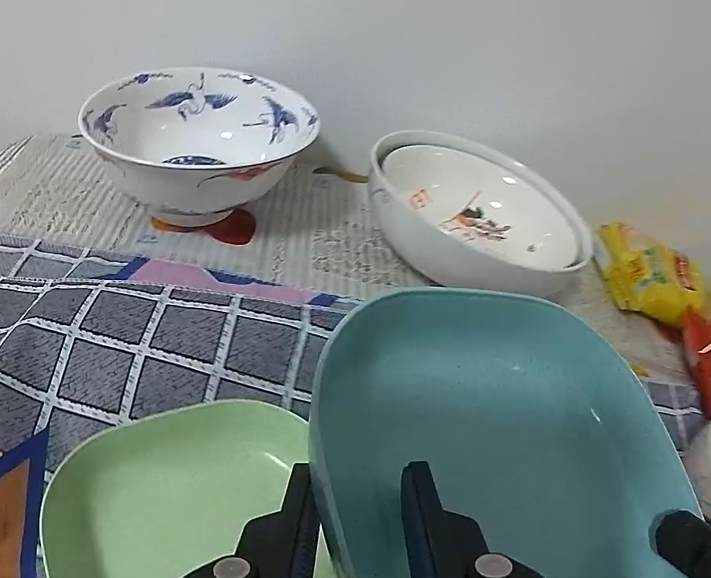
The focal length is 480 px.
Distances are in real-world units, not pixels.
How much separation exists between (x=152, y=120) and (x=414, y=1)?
9.79 inches

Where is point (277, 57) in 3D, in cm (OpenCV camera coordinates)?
(-6.9, -21.3, 39.6)

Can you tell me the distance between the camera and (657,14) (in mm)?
350

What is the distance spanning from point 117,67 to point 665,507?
1.680ft

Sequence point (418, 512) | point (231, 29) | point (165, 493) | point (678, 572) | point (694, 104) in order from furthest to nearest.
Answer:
point (694, 104) > point (231, 29) > point (165, 493) > point (678, 572) > point (418, 512)

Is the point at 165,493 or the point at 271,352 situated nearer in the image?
the point at 165,493

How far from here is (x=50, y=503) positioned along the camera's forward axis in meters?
0.159

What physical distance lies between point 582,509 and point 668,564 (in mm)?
43

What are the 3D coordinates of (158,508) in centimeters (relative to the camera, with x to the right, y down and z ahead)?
(-9.3, 9.9, 19.2)

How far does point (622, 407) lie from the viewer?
0.161 m

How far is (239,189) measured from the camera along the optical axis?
1.005ft

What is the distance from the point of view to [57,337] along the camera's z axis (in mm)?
224

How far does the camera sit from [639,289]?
1.345 ft

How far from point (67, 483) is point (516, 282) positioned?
0.974 ft

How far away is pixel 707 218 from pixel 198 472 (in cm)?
65.3

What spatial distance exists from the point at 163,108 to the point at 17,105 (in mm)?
188

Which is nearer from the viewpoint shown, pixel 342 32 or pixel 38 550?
pixel 38 550

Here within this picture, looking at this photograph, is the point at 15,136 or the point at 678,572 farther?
the point at 15,136

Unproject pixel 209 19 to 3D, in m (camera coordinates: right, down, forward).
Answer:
(-0.128, -0.246, 0.365)

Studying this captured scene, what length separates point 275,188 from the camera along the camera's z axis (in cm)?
41.9

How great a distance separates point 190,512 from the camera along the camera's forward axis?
0.196 m

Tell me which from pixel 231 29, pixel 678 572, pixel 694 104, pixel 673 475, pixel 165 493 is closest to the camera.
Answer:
pixel 678 572

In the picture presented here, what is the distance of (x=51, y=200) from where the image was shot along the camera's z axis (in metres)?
0.332
